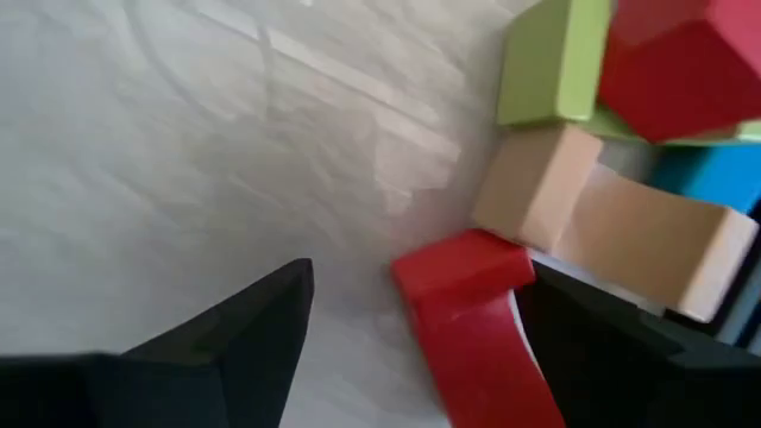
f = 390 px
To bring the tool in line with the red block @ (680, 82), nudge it right.
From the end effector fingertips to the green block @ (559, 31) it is 0.072 meters.
